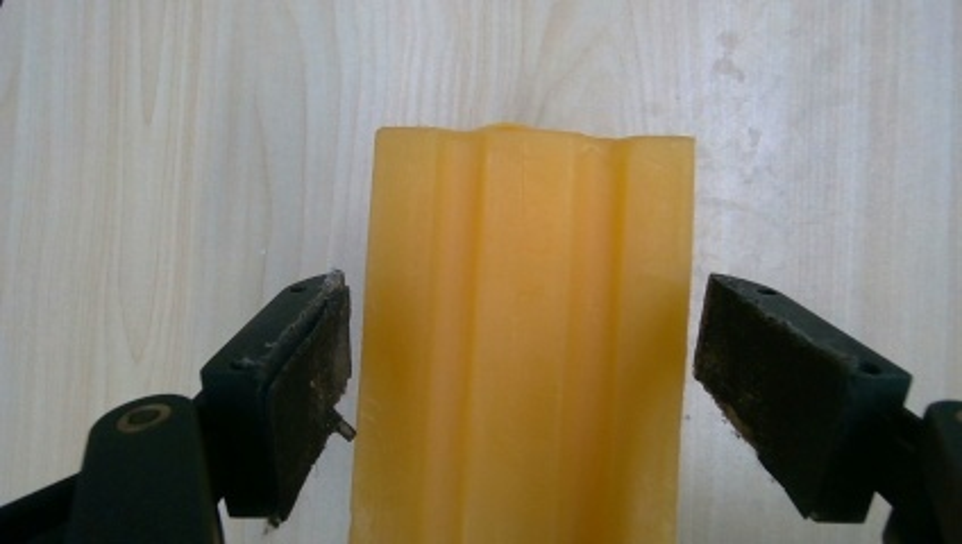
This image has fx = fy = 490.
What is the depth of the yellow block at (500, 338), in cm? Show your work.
Physical span ≈ 7.0 cm
Edges: (363, 330), (685, 349)
Span in pixels = √((685 - 363)² + (349 - 330)²) = 323 px
Distance = focal length · physical span / span in pixels = 490 · 7.0 / 323 = 10.6 cm
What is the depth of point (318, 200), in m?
0.20
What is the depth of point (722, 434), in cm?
18.4
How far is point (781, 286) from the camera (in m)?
0.18
